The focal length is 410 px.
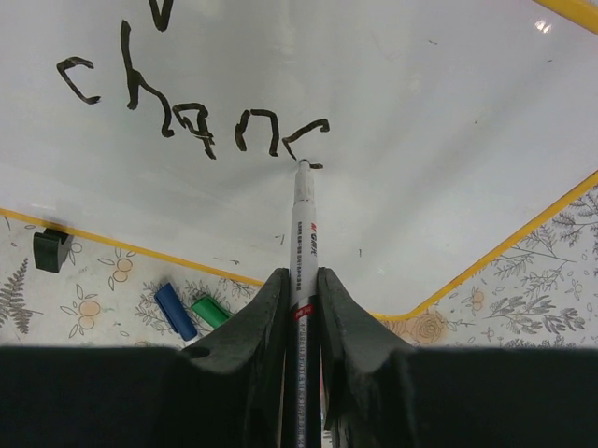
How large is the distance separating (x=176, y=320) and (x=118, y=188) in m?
0.105

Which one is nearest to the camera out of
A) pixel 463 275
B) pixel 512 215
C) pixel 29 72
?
pixel 29 72

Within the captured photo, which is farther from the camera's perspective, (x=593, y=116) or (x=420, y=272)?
(x=420, y=272)

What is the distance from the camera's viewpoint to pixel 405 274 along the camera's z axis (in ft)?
0.807

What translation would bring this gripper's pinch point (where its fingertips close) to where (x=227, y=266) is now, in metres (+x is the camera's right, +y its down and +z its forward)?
(-0.047, 0.007, 0.110)

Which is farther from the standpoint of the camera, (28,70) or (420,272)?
(420,272)

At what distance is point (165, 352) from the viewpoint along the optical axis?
0.034m

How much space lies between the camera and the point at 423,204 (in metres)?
0.198

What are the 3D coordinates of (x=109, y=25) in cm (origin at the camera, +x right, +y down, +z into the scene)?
(-6.7, -7.1, 14.4)

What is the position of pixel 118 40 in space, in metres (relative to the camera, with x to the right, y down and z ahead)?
(-0.066, -0.067, 0.148)

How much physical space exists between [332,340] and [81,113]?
0.154 meters

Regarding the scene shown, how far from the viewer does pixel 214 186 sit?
7.99 inches

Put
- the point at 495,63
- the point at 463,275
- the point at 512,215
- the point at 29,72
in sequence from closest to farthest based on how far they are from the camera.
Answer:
the point at 495,63
the point at 29,72
the point at 512,215
the point at 463,275

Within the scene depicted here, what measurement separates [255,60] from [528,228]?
0.157m

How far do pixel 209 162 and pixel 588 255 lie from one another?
1.163 feet

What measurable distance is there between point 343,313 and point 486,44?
0.346 ft

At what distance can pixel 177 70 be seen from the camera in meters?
0.155

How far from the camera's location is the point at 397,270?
0.794ft

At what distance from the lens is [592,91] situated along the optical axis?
145mm

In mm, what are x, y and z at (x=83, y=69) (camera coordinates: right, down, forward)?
(-84, -60, 159)

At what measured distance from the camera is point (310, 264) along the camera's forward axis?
0.448ft

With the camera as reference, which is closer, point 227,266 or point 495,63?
point 495,63

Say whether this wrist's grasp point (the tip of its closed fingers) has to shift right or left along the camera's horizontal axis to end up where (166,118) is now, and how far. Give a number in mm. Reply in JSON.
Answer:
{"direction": "left", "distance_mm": 58}

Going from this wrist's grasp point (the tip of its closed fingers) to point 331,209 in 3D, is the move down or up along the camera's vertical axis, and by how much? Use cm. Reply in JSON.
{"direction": "up", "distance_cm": 2.7}

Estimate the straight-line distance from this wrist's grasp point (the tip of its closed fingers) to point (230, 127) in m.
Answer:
0.073

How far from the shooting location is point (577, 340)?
368 millimetres

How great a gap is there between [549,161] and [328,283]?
0.118 meters
